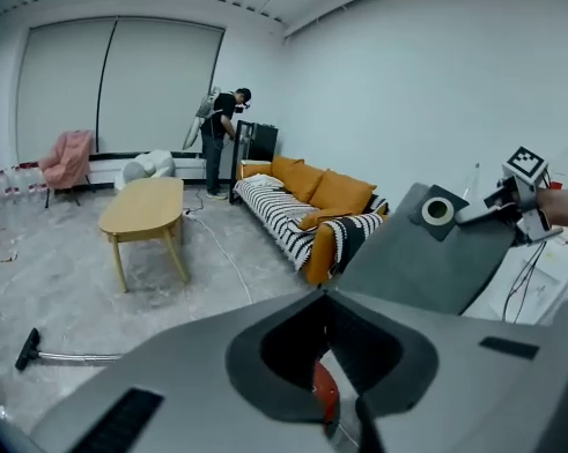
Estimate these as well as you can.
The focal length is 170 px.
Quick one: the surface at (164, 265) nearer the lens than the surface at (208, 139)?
Yes
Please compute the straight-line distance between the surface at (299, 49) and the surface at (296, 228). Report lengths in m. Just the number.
2.71
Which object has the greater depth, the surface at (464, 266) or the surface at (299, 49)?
surface at (299, 49)
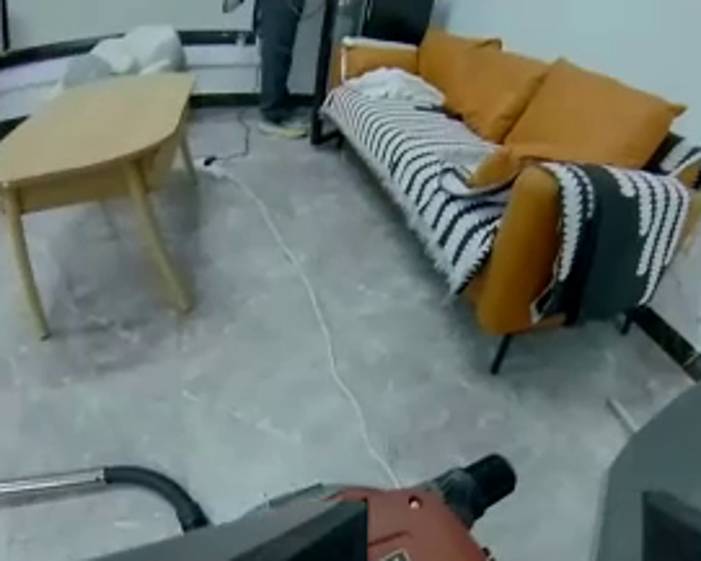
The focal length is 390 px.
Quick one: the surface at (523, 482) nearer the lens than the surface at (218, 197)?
Yes
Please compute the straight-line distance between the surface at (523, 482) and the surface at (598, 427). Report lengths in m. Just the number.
0.28
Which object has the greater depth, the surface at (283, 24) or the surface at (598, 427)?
surface at (283, 24)
